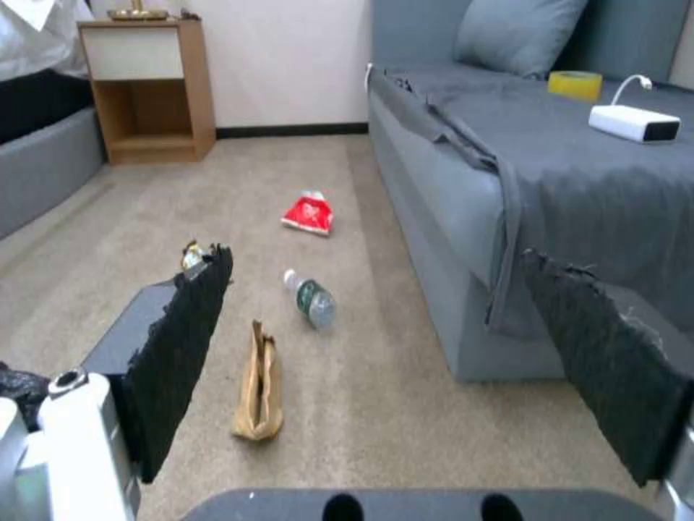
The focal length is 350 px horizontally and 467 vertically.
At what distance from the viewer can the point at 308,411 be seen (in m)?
0.598

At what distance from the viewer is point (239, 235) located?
1055 millimetres

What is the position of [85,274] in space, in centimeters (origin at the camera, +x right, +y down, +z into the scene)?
(-67.3, 2.8, 89.9)

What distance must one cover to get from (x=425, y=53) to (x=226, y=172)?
0.984 meters

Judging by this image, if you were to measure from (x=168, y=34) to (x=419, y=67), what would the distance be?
0.992 m

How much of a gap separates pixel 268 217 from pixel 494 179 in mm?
812

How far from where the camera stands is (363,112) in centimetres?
187.6

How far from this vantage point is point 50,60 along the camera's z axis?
122.3cm

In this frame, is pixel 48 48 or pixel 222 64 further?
pixel 222 64

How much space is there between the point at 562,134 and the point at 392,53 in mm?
1193

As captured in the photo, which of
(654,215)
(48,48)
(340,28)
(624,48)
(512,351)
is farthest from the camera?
(340,28)

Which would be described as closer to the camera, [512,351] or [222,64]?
[512,351]

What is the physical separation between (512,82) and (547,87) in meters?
0.097

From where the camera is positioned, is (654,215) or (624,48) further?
(624,48)

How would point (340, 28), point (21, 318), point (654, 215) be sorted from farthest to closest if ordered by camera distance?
point (340, 28) → point (21, 318) → point (654, 215)

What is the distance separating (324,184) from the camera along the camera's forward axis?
1366 millimetres

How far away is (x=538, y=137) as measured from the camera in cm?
57.6

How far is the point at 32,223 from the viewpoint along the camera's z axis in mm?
1109

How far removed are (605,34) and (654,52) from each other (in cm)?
13.4

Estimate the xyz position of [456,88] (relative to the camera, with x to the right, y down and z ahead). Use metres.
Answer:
(0.284, -0.337, 0.925)

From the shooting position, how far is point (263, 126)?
185.9cm

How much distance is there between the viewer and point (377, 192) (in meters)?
1.304

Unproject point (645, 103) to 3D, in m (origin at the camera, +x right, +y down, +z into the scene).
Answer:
(0.678, -0.267, 0.803)
